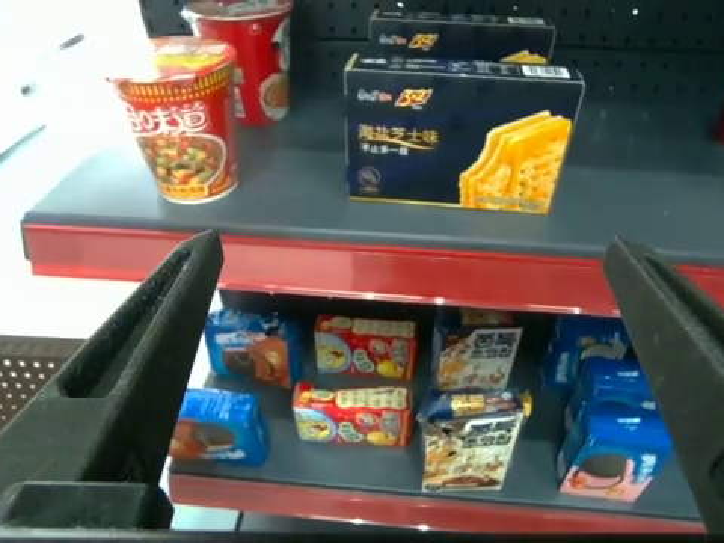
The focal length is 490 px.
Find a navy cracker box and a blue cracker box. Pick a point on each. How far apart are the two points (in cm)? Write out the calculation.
Navy cracker box: pixel (459, 122), depth ≈ 33.3 cm
Blue cracker box: pixel (220, 424), depth ≈ 59.3 cm
Offset across the image ≈ 37.2 cm
Depth offset = 59.3 - 33.3 = 26.0 cm
Straight-line distance = sqrt(offset across the image^2 + depth offset^2) = sqrt(37.2^2 + 26.0^2) = 45.4 cm
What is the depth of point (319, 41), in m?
0.535
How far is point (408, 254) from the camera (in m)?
0.341
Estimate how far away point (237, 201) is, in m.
0.380
